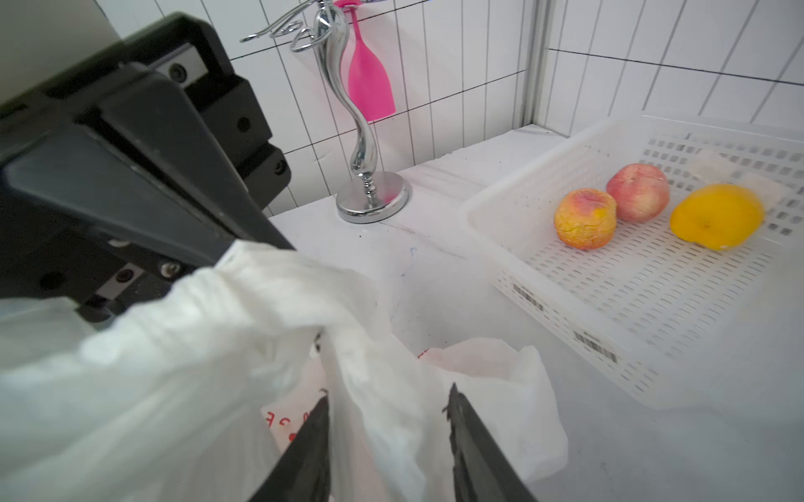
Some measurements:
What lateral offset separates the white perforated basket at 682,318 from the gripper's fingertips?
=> Right 31 cm.
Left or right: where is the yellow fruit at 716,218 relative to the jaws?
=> Right.
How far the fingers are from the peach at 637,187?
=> About 44 cm.
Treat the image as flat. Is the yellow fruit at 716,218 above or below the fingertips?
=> Above.
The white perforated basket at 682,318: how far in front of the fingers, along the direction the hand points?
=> About 18 cm.
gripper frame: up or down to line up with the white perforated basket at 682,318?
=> Down.
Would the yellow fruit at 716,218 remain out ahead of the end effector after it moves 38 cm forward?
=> No.
